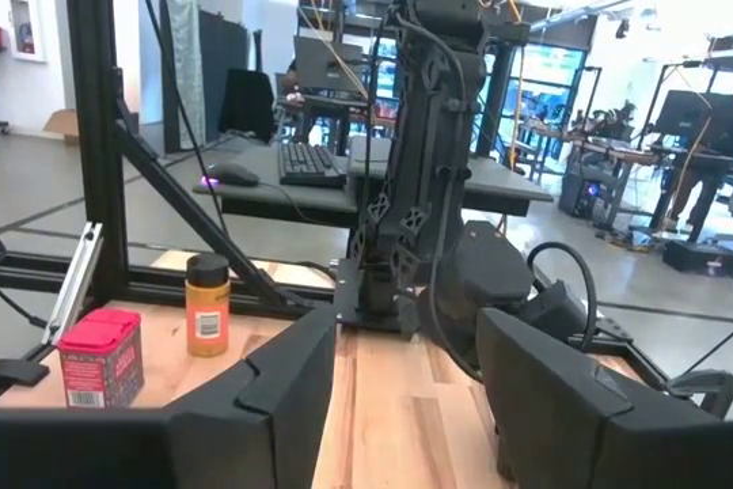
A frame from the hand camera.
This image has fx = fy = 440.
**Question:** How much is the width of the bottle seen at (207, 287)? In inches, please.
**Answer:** 2 in.

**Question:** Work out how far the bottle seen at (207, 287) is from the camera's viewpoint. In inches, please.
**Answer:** 19 in.

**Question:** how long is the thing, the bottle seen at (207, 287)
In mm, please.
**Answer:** 117 mm.

